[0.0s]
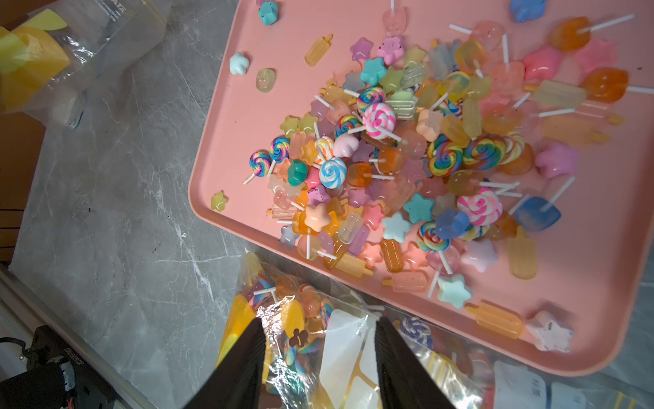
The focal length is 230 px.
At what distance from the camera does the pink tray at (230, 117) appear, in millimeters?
Its depth is about 275 mm.

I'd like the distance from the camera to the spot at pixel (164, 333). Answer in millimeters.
That's 286 mm.

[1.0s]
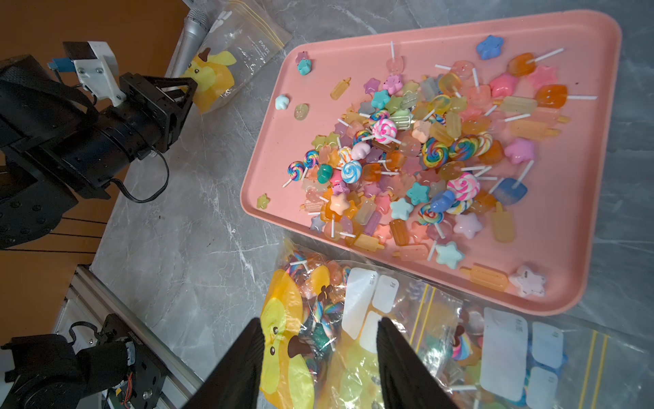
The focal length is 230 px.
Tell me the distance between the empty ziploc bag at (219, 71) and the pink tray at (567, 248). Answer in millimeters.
487 mm

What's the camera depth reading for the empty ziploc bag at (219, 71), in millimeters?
It's roughly 388 mm from the lens.

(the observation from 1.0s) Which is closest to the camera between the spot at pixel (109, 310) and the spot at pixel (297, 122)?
That's the spot at pixel (297, 122).

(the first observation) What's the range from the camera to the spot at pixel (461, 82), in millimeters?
The camera is 184 mm from the spot at pixel (461, 82).

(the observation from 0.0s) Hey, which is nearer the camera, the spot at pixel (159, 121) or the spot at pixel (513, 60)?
The spot at pixel (513, 60) is in front.

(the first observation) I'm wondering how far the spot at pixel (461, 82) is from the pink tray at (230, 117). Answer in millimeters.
Straight line: 239 mm.

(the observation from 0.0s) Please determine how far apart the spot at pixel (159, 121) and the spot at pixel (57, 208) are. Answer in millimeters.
Around 261 mm, point to point.

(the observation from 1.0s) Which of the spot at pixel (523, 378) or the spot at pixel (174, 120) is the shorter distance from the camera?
The spot at pixel (523, 378), by the look of it.

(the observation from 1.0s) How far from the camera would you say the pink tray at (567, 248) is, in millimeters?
About 191 mm.

